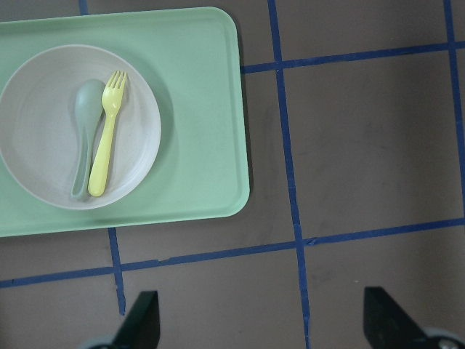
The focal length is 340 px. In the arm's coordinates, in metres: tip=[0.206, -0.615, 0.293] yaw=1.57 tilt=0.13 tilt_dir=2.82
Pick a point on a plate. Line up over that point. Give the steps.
Plate: pixel (39, 152)
Spot straight below the gripper: (236, 223)
Offset right in the picture ~ -0.252 m
Offset up in the picture ~ 0.099 m
Picture right, in the arm's axes = (cos(yaw), sin(yaw)) = (cos(1.57), sin(1.57)) = (0.001, 1.000)
Picture up, in the arm's axes = (-sin(yaw), cos(yaw)) = (-1.000, 0.001)
Move = offset right * picture right + offset up * picture up = -0.252 * (0.001, 1.000) + 0.099 * (-1.000, 0.001) = (-0.099, -0.252) m
Goal = tip + move = (0.206, -0.615) + (-0.099, -0.252) = (0.107, -0.867) m
Length of the move = sqrt((-0.099)**2 + (-0.252)**2) = 0.271 m
Lined up already (within 0.02 m)? 0.271 >= 0.02, so no
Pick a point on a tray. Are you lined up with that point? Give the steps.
Tray: pixel (183, 50)
Spot straight below the gripper: (236, 223)
Offset right in the picture ~ -0.064 m
Offset up in the picture ~ 0.226 m
Picture right, in the arm's axes = (cos(yaw), sin(yaw)) = (cos(1.57), sin(1.57)) = (0.001, 1.000)
Picture up, in the arm's axes = (-sin(yaw), cos(yaw)) = (-1.000, 0.001)
Move = offset right * picture right + offset up * picture up = -0.064 * (0.001, 1.000) + 0.226 * (-1.000, 0.001) = (-0.226, -0.064) m
Goal = tip + move = (0.206, -0.615) + (-0.226, -0.064) = (-0.020, -0.679) m
Length of the move = sqrt((-0.226)**2 + (-0.064)**2) = 0.235 m
Lined up (within 0.02 m)? 0.235 >= 0.02, so no
